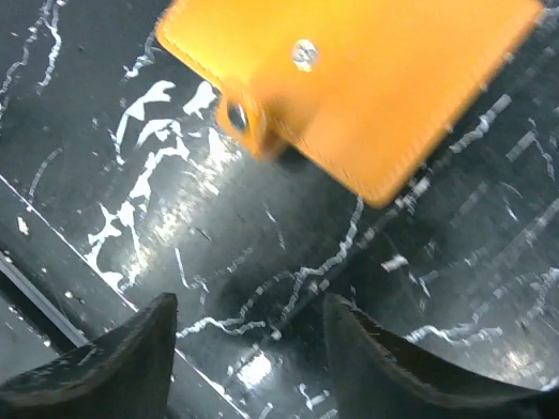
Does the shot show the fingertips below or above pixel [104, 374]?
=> The fingertips appear above pixel [104, 374] in the shot.
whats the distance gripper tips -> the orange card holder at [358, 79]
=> I estimate 3.4 in.
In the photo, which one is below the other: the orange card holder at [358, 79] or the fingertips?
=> The fingertips appear below the orange card holder at [358, 79] in the photo.
